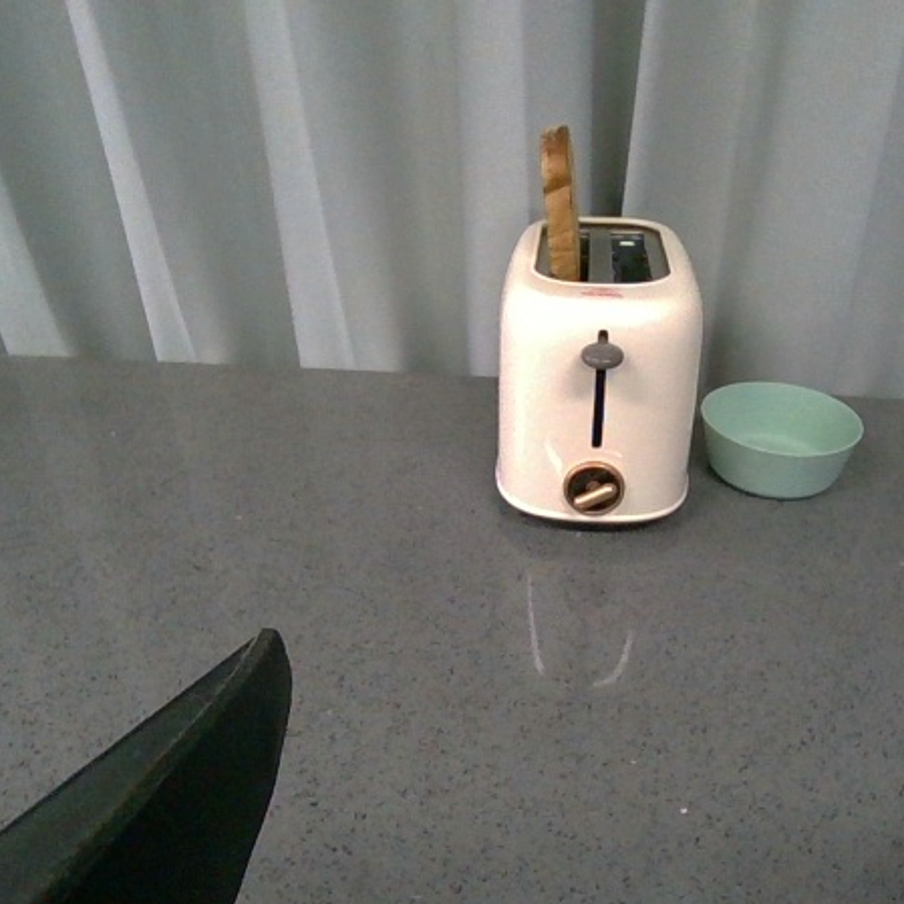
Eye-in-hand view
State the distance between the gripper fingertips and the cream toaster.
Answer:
374 millimetres
